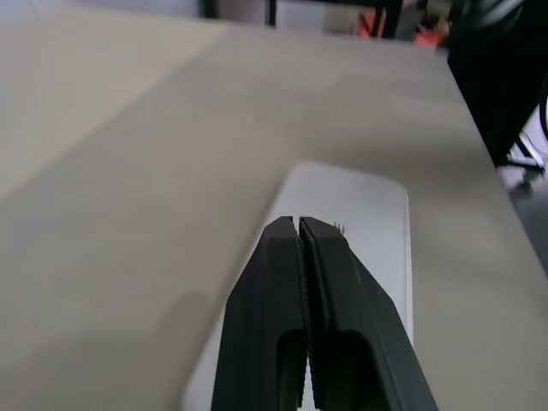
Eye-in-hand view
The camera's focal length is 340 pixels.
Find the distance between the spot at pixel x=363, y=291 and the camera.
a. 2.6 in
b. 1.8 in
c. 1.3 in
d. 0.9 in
a.
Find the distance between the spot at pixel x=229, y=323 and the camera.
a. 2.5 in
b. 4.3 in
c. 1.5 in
a.
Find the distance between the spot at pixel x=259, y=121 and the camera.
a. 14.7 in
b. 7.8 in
a.
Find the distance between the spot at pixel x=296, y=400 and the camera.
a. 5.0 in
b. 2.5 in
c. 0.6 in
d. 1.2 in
b.
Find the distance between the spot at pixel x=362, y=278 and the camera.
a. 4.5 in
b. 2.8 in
b.
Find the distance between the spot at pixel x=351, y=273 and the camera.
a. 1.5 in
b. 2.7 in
b.
